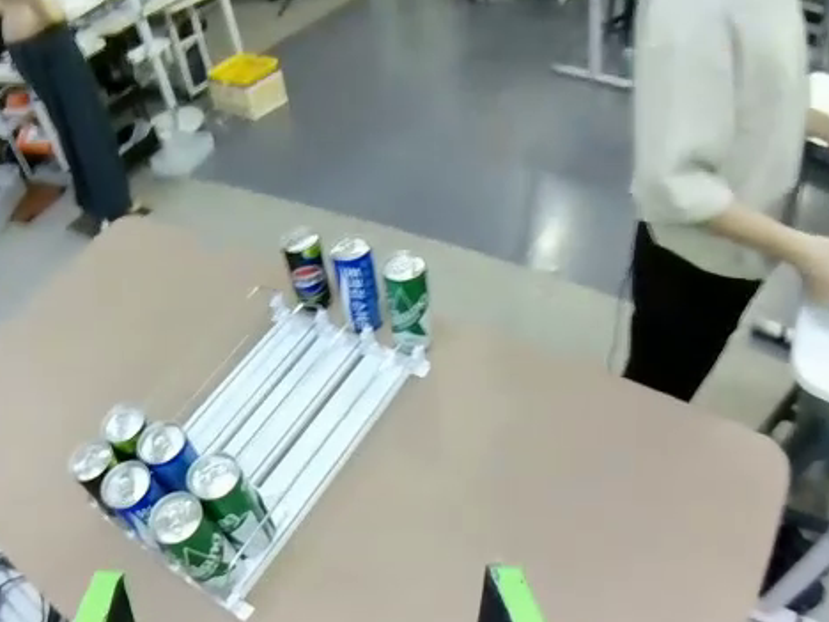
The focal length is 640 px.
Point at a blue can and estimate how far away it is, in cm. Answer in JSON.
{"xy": [165, 447], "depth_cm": 61.7}
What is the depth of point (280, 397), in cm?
80.6
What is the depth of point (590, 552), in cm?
60.0
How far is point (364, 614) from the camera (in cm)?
61.3
